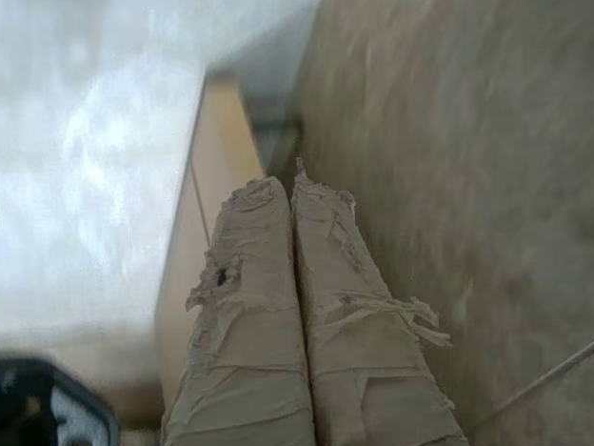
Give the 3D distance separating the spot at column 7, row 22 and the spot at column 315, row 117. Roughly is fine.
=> Around 41 cm, point to point.
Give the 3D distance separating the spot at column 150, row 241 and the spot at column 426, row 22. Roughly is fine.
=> Around 68 cm, point to point.
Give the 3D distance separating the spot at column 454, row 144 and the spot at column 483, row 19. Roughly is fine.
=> Around 11 cm, point to point.
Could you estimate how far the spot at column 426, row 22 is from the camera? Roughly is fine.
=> Roughly 58 cm from the viewpoint.
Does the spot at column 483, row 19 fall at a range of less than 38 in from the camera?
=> yes
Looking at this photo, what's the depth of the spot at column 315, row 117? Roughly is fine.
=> I'd say 86 cm.
